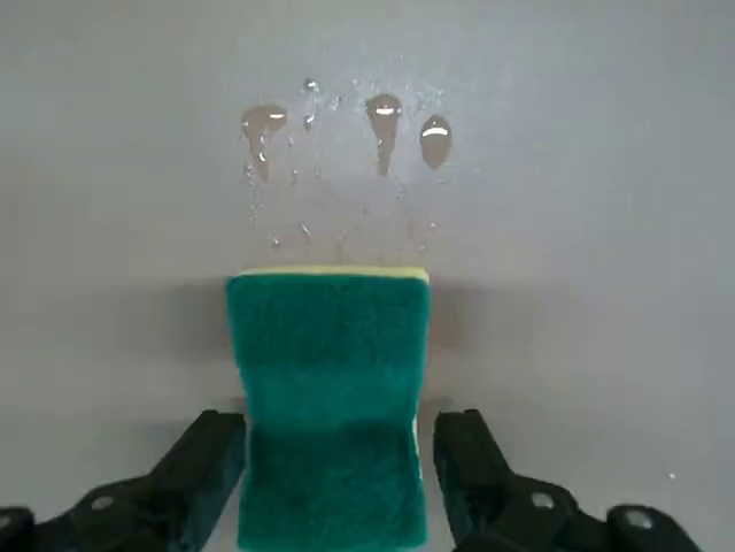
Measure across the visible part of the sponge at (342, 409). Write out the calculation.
Real size ≈ 5.6 cm
Opposite edges: (249, 409), (416, 409)
Size in pixels = 416 − 249 = 167 px
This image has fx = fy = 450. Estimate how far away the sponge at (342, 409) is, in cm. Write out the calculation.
Distance = focal length × real size ÷ size in pixels = 450 × 5.6 ÷ 167 = 15.1 cm
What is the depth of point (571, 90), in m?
0.162
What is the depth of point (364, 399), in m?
0.149
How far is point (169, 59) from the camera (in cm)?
16.2
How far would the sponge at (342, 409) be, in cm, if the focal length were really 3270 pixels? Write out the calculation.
Distance = focal length × real size ÷ size in pixels = 3270 × 5.6 ÷ 167 = 109.7 cm
